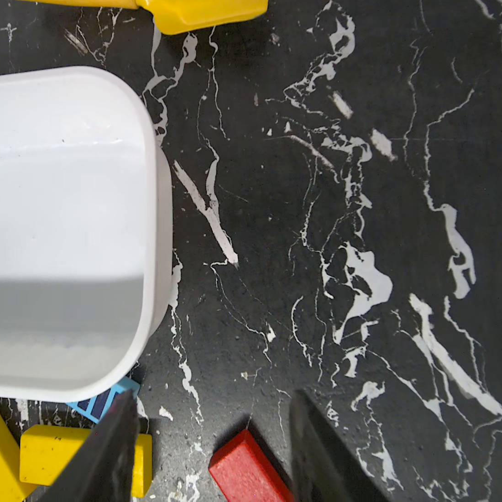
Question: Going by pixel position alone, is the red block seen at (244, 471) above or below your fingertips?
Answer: Below

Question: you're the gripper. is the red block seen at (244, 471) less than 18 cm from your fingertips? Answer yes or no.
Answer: Yes

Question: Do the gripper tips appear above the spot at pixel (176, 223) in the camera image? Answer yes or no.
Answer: No

